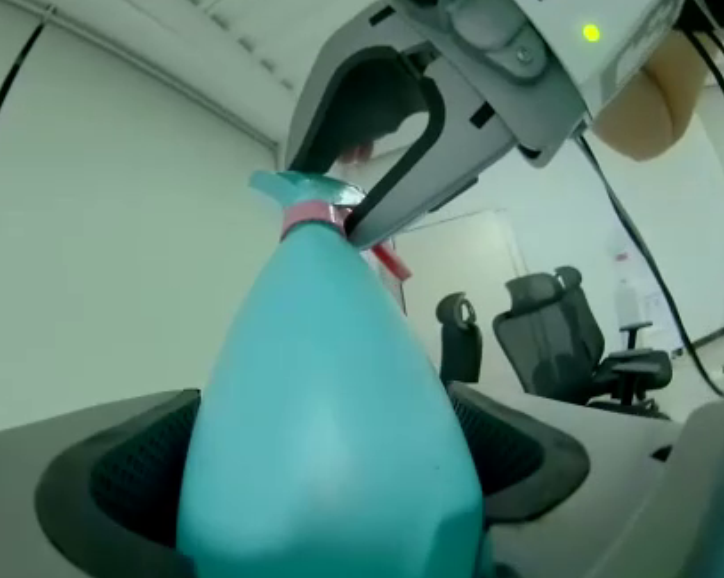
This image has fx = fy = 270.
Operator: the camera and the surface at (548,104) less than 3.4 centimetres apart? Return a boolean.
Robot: false
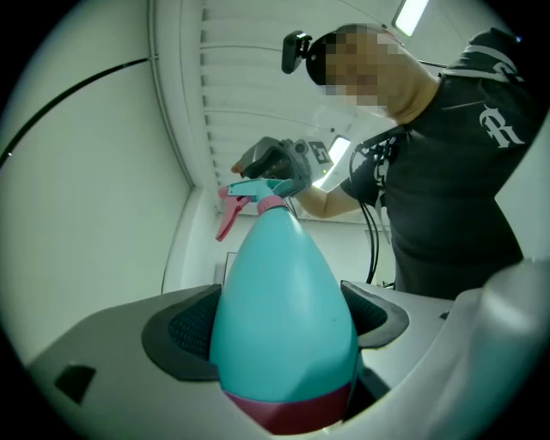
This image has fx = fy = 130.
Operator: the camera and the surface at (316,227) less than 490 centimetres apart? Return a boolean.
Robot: true
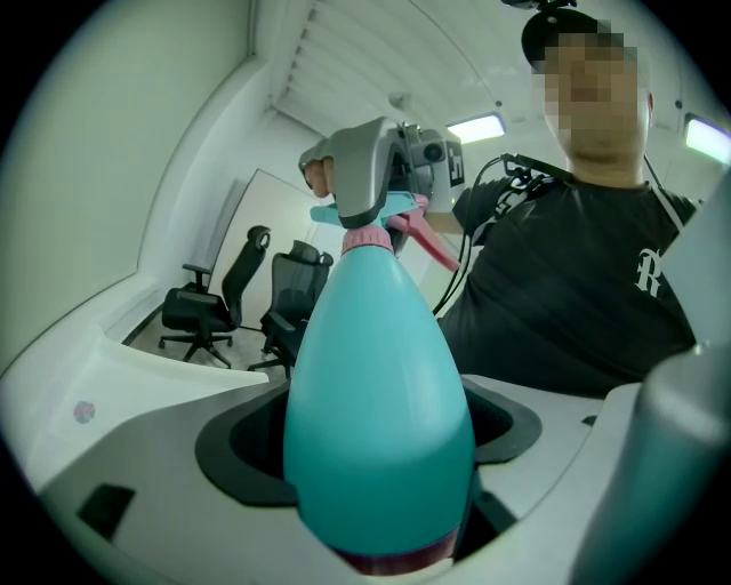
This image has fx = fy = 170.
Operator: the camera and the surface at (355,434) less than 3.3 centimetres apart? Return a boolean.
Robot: false
